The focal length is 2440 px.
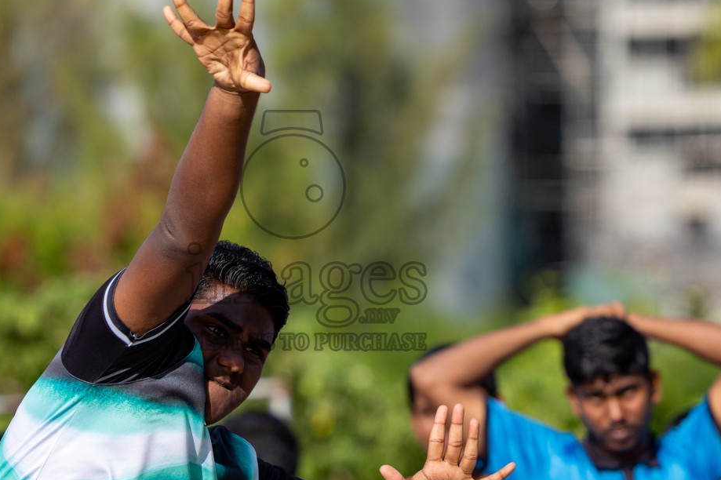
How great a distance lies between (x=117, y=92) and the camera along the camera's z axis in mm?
41159

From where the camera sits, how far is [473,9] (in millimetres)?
58273

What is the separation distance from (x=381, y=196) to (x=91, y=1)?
22.5ft

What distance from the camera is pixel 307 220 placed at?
119ft

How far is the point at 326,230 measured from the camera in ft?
121

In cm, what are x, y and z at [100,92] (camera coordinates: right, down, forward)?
(-413, -235, 3866)

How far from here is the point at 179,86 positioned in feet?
121

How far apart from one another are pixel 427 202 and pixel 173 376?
135 feet

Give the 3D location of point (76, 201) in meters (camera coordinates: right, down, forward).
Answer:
(-3.16, -0.43, 27.14)

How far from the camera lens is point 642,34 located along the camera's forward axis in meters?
72.9

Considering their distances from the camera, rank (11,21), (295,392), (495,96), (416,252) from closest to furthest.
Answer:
(295,392) < (11,21) < (416,252) < (495,96)

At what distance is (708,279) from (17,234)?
142 feet

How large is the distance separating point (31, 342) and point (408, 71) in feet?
85.2

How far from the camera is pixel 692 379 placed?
18.0m

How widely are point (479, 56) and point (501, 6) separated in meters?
2.34

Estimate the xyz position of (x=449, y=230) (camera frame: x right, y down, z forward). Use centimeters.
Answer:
(165, -18, 4552)

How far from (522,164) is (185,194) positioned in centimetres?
5510

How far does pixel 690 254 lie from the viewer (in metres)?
67.2

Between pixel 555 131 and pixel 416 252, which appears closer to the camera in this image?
pixel 416 252

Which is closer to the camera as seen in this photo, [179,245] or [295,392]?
[179,245]

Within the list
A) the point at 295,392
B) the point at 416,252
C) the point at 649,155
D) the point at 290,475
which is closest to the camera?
the point at 290,475

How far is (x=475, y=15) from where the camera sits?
171 ft
